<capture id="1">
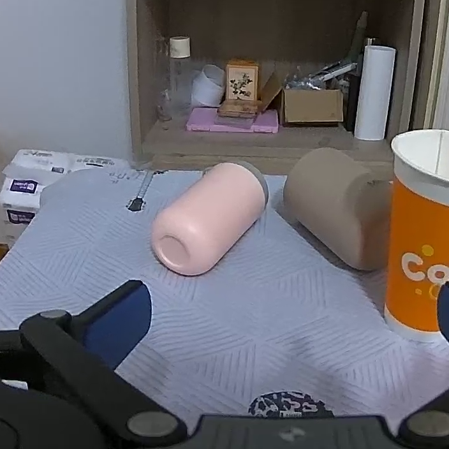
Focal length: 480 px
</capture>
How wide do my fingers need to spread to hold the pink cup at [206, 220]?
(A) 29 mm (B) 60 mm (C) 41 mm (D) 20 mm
B
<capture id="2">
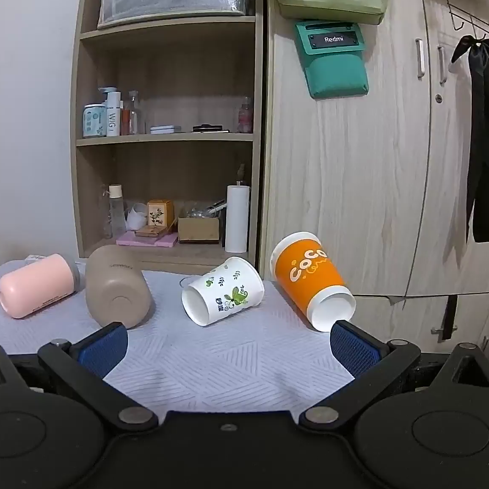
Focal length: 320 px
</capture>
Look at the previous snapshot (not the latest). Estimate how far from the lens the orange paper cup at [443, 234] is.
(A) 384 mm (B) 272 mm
B
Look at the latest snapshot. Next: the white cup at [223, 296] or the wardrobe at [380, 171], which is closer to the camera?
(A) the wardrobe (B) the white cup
B
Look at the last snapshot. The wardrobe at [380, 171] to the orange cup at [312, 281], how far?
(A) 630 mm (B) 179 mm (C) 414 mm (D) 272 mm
C
